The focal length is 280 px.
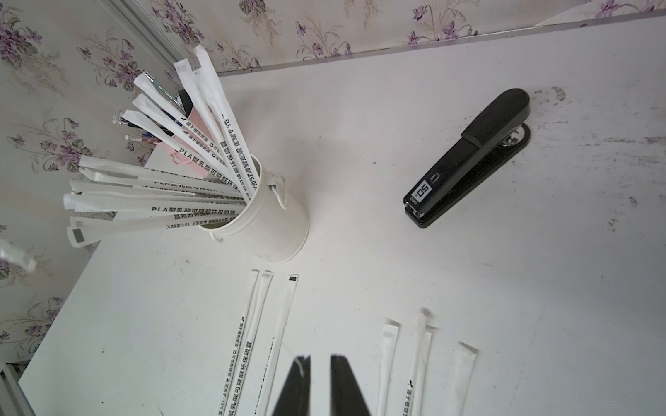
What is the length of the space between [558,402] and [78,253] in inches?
33.50

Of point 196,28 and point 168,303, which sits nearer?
point 168,303

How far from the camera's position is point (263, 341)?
1.092 feet

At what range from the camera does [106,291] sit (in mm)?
490

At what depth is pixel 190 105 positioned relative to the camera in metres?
0.408

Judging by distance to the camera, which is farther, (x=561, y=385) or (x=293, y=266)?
(x=293, y=266)

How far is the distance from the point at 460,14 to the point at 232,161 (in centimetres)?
38.4

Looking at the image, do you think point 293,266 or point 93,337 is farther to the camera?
point 93,337

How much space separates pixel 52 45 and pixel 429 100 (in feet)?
2.377

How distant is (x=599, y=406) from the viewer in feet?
0.707

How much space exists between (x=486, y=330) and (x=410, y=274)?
79 mm

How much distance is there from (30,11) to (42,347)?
596 millimetres

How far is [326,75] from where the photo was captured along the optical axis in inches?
19.91

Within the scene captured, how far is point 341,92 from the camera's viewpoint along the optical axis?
1.539 ft

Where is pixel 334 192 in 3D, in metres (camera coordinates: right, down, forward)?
(0.002, -0.020, 0.387)

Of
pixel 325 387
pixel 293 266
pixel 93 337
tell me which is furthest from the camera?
pixel 93 337

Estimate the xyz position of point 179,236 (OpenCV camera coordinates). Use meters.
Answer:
(-0.274, 0.047, 0.476)

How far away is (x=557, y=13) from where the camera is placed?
1.270 ft

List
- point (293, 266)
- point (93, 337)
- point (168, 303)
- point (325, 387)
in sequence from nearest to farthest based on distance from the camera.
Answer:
point (325, 387), point (293, 266), point (168, 303), point (93, 337)

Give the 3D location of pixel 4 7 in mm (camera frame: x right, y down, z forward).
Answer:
(-590, -336, 464)

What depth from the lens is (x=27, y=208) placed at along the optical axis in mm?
520

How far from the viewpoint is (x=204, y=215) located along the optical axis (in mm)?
299

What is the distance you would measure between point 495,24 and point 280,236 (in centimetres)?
41.3
